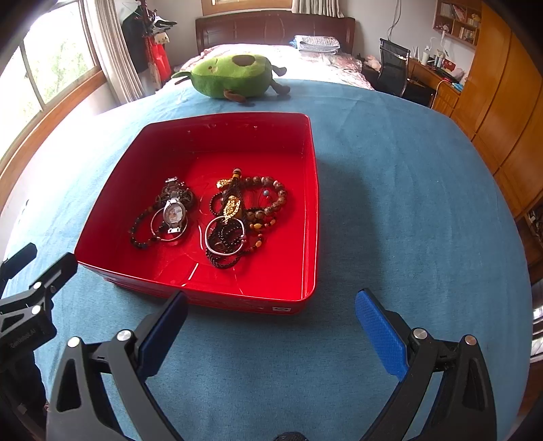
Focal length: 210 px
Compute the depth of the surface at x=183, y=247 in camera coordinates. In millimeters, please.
Approximately 226 millimeters
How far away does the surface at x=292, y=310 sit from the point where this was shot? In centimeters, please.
Approximately 17 centimeters
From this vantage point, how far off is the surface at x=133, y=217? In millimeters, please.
Approximately 247 millimeters
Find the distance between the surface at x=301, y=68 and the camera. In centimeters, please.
Approximately 133 centimeters
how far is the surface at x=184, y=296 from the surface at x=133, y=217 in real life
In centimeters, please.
Approximately 21 centimeters
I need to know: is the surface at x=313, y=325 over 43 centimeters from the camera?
No
